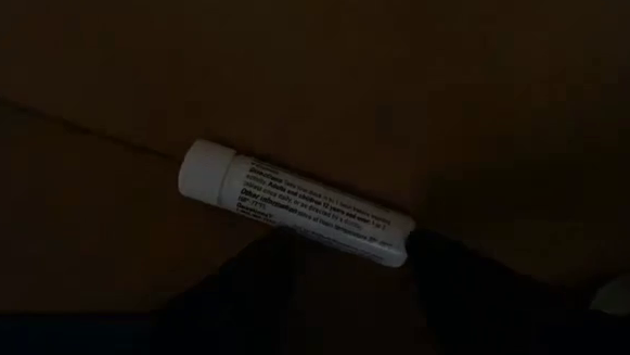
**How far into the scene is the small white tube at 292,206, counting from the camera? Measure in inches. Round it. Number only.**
4

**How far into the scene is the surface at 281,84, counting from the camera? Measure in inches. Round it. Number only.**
4

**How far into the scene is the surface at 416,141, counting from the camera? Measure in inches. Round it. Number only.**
4

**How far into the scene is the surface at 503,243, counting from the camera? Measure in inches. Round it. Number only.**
4

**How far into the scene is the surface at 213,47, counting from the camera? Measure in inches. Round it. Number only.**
4

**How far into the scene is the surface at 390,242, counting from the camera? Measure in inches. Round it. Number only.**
4

